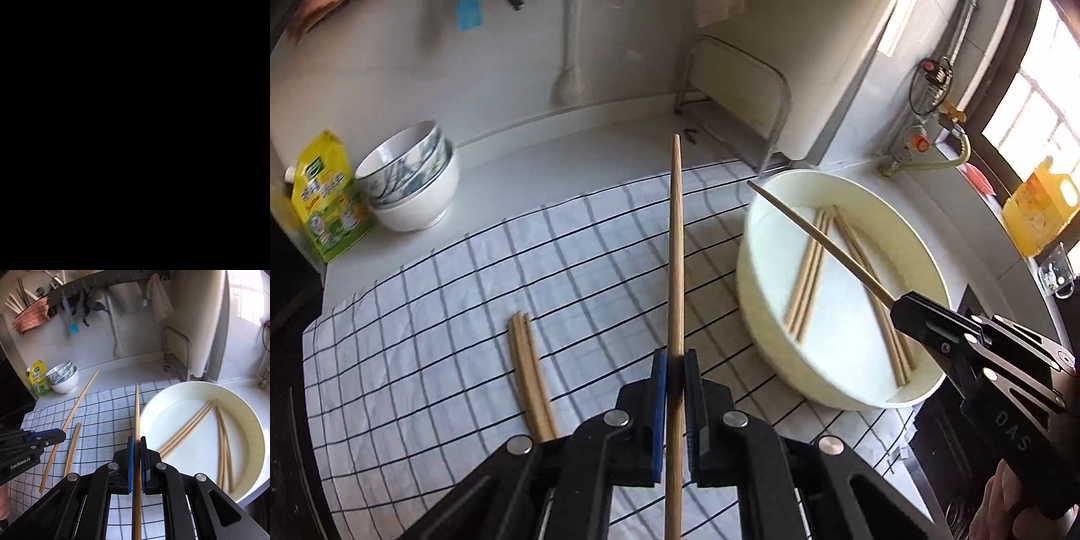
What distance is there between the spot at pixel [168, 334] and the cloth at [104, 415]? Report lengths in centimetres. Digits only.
37.2
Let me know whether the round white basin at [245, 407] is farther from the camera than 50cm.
No
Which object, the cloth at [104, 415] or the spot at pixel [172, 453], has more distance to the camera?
cloth at [104, 415]
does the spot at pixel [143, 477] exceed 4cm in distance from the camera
Yes
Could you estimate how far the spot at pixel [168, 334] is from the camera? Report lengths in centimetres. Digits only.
41.9
